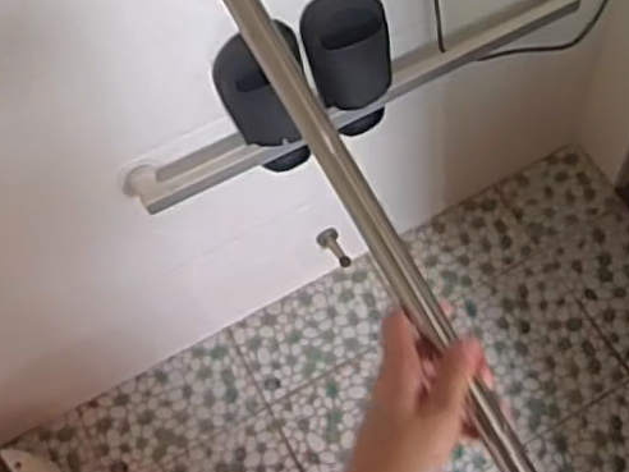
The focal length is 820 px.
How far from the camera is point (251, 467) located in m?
1.51

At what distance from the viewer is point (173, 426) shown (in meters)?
1.56

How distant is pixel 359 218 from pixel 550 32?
88.0 centimetres

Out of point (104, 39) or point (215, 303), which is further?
point (215, 303)

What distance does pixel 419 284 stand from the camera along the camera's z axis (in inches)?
18.72

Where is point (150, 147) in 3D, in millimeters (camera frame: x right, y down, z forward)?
(-213, -116, 1139)

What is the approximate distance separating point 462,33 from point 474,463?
29.62 inches

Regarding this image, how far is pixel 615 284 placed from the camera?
61.68 inches

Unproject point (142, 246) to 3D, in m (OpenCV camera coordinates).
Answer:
(-0.296, 0.020, 1.509)

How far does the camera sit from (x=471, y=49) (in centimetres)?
119.6

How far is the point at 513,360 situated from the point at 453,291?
18.1cm

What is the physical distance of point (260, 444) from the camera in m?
1.52

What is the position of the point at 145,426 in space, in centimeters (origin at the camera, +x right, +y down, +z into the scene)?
(-30.7, 35.5, 157.5)

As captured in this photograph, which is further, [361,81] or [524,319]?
[524,319]

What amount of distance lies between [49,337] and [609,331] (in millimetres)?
1043

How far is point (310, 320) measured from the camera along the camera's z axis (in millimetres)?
1622

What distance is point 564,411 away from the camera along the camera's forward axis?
4.781ft

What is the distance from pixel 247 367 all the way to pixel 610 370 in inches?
27.19

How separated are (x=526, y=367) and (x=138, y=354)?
0.73m

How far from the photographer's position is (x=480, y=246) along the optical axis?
1626mm
